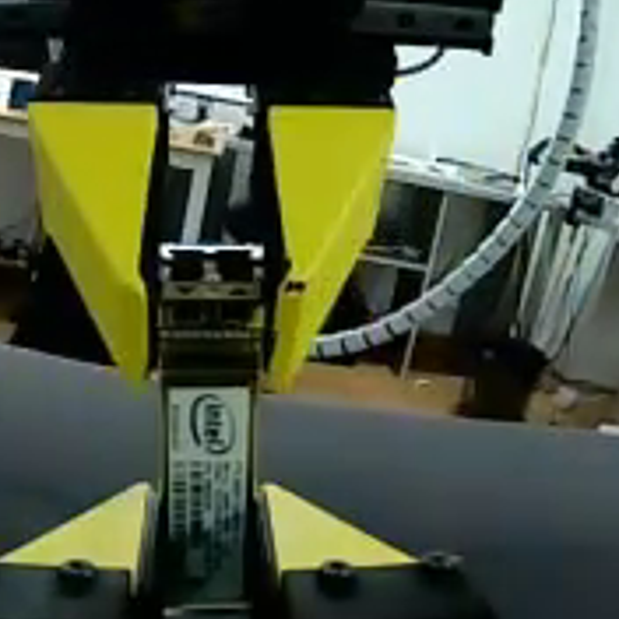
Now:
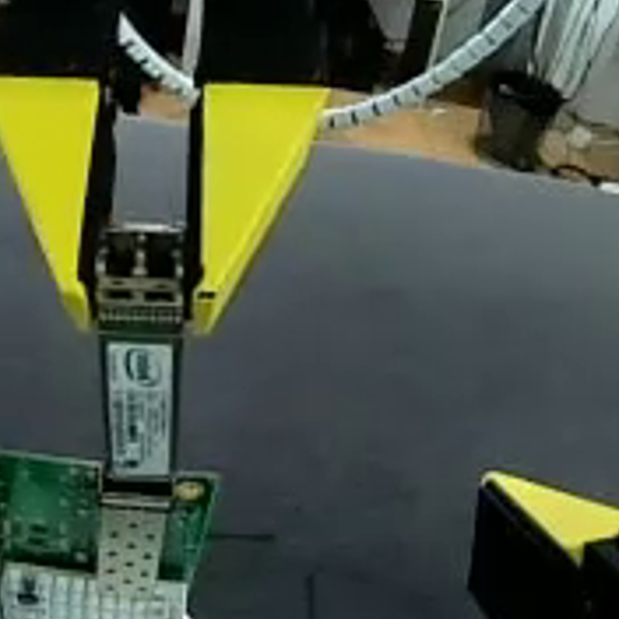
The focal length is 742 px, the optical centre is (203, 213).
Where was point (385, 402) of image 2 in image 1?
out of view
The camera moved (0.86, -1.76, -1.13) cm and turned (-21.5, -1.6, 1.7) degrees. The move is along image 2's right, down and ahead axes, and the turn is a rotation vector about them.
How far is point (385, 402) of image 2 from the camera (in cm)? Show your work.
Same point in image 1: out of view, so can't triangulate
Depth by eye ~ 38.2 cm
